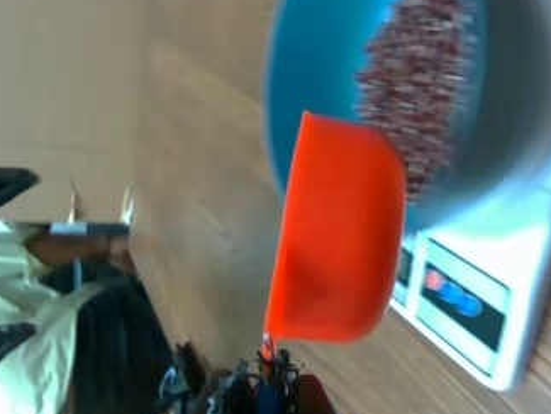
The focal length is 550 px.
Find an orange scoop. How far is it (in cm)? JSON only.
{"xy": [333, 279], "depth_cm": 13.6}
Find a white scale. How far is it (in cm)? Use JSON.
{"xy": [480, 263], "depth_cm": 28.7}
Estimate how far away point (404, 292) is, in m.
0.349
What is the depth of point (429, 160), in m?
0.278
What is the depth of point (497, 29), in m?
0.193
